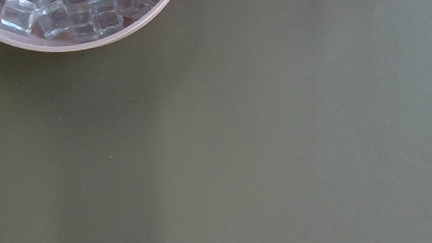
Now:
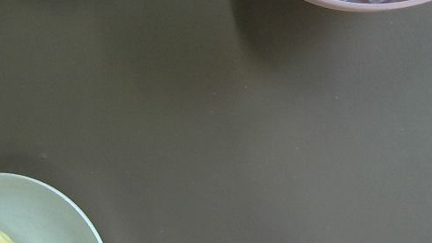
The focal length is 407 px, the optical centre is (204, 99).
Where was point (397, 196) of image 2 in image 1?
[96, 216]
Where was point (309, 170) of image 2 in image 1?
[24, 181]
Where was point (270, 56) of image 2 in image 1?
[7, 70]
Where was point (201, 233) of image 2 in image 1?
out of view
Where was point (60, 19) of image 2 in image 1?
out of view
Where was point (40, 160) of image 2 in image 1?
out of view
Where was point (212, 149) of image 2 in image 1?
out of view
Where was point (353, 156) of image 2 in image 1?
[65, 174]
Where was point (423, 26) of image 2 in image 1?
[146, 67]
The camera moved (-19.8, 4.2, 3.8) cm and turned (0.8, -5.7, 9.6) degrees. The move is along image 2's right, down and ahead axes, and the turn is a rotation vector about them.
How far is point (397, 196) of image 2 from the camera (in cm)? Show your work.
Match in image 1: (96, 216)
Lens distortion: small
Without the rotation = (96, 216) rotated by (-0.8, 5.7, -9.6) degrees = (159, 233)
Parallax in x = 159 - 397 = -238 px
Pixels from centre = 159 - 204 = -45 px
Depth = (focal length * move right - pixels from centre * move ahead) / parallax = (407 * (-19.8) - (-45) * 3.8) / (-238) = (-8058.6 - (-171)) / (-238) = -7887.6 / (-238) = 33.1 cm
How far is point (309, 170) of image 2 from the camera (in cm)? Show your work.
Match in image 1: (24, 181)
Lens distortion: small
Without the rotation = (24, 181) rotated by (-0.8, 5.7, -9.6) degrees = (86, 209)
Parallax in x = 86 - 309 = -223 px
Pixels from centre = 86 - 204 = -118 px
Depth = (focal length * move right - pixels from centre * move ahead) / parallax = (407 * (-19.8) - (-118) * 3.8) / (-223) = (-8058.6 - (-448.4)) / (-223) = -7610.2 / (-223) = 34.1 cm
